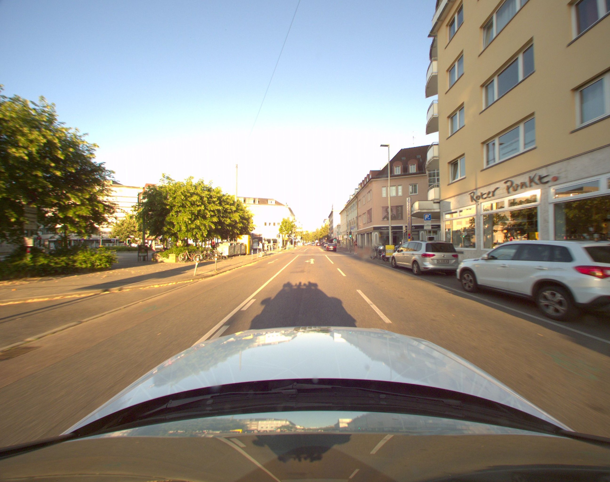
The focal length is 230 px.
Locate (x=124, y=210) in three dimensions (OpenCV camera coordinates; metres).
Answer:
(-11.05, -1.73, 13.65)

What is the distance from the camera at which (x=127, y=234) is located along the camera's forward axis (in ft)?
123

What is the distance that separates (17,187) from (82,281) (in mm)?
4310

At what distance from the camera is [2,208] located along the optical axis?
29.2 ft

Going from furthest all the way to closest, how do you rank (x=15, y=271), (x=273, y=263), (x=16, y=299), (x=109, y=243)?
(x=109, y=243)
(x=273, y=263)
(x=15, y=271)
(x=16, y=299)

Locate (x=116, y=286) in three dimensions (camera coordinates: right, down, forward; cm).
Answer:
(-684, 164, 810)

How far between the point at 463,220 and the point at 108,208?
893 inches

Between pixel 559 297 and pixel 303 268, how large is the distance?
987 centimetres

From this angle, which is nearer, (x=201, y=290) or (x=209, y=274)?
(x=201, y=290)

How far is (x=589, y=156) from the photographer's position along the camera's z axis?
7.63 meters

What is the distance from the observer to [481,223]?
1264 cm

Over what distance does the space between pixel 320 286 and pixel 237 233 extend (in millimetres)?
22432

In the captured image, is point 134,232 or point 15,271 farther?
point 134,232

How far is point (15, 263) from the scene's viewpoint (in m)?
9.36

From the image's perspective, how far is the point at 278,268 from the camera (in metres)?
13.3

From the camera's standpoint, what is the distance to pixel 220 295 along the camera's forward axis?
6.89 meters

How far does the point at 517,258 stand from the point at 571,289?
1.36 m

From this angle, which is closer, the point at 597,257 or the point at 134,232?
the point at 597,257

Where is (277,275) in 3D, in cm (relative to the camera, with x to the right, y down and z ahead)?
(-144, 161, 1041)

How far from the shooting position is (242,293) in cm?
685

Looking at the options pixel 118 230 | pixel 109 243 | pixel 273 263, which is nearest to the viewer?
pixel 273 263

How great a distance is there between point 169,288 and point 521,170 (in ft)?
50.5

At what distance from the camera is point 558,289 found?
14.8 feet
